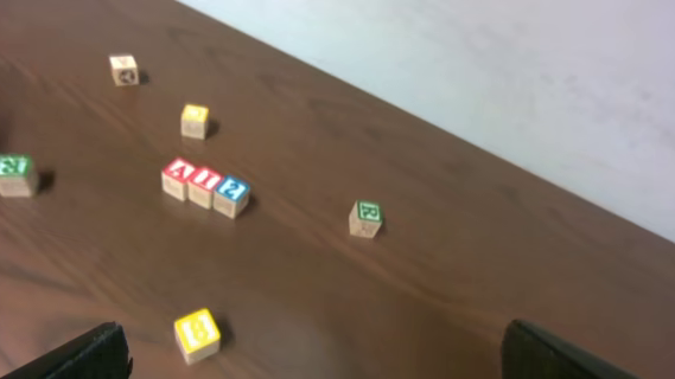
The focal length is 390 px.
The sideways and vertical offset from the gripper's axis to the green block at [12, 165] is 300 mm to the left and 46 mm down.
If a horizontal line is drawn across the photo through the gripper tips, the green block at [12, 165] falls above it.
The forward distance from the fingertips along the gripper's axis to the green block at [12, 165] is 294 mm.
